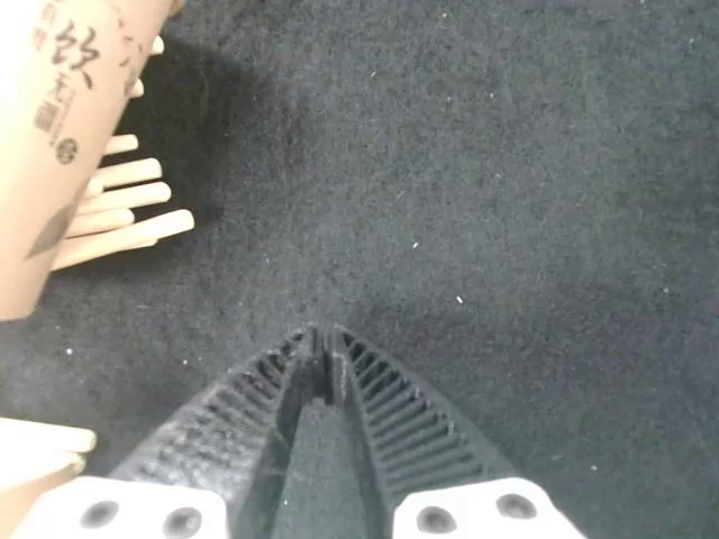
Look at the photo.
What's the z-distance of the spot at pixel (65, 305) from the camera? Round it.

15 centimeters

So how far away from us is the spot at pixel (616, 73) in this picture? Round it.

14 centimeters

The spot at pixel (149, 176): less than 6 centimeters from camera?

no

